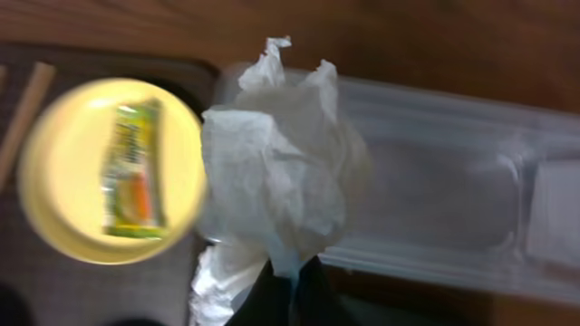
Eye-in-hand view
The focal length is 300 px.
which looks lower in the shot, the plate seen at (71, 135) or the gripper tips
the gripper tips
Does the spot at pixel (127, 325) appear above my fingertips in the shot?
no
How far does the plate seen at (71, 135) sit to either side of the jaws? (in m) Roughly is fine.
0.23 meters left
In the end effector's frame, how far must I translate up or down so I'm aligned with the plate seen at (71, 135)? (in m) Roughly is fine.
0.03 meters down
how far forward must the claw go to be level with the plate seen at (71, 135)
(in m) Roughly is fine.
around 0.22 meters
